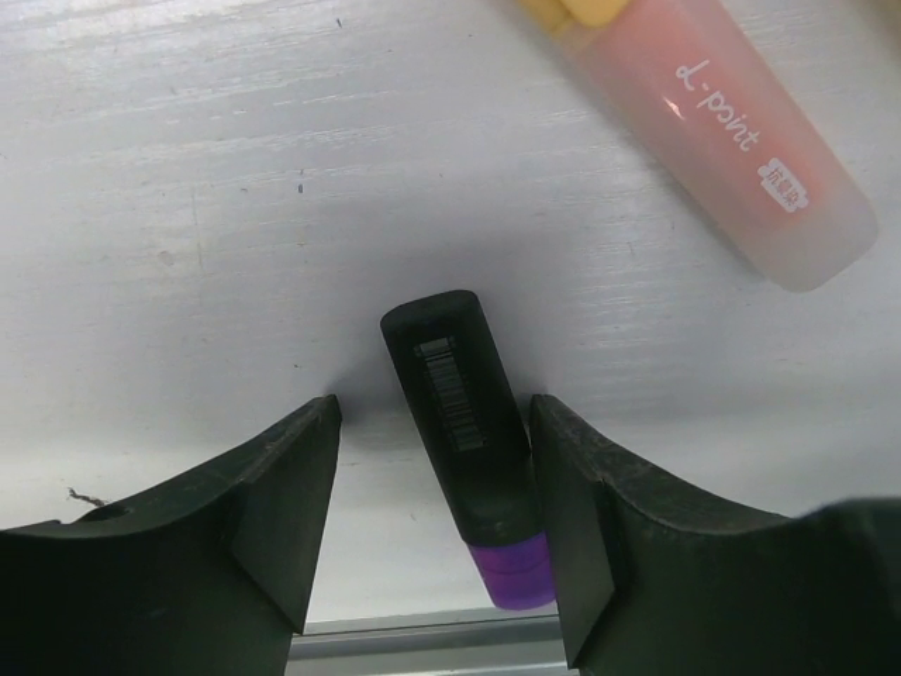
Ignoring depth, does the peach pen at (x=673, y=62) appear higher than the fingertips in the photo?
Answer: Yes.
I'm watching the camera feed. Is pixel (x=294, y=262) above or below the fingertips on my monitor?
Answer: Above.
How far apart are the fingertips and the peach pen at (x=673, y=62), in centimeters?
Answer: About 9.6cm.
